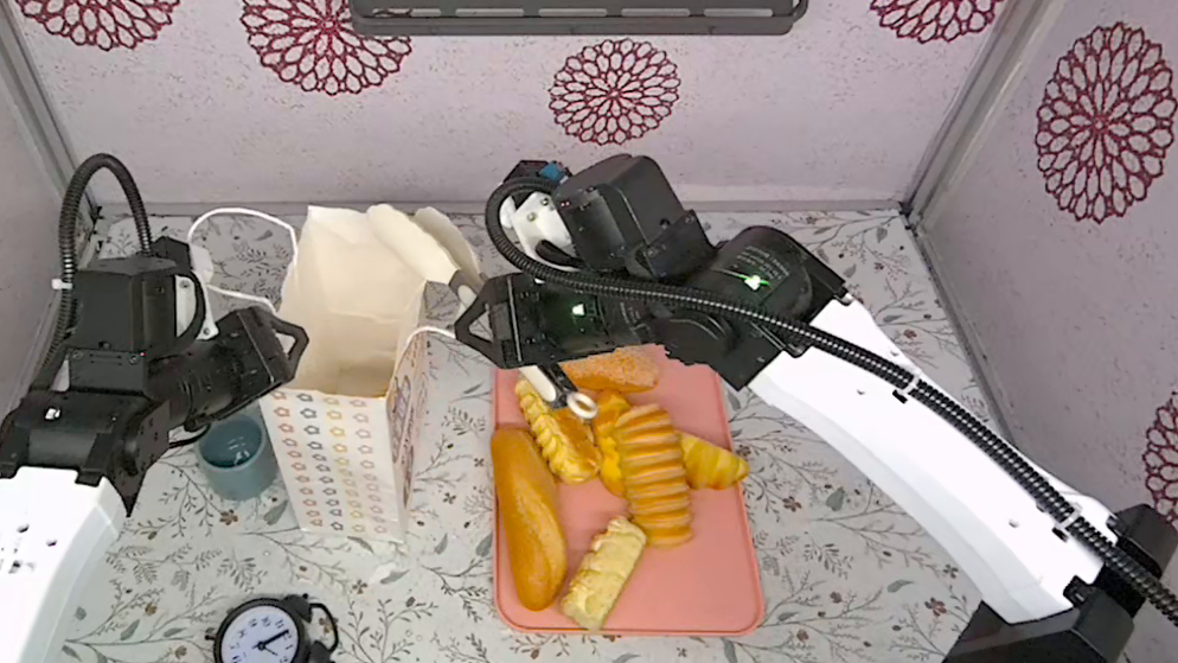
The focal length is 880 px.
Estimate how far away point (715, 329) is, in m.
0.477
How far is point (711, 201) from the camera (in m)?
1.274
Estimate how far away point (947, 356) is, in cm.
108.5
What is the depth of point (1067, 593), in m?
0.422
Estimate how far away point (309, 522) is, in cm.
91.5
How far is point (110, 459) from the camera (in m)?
0.507
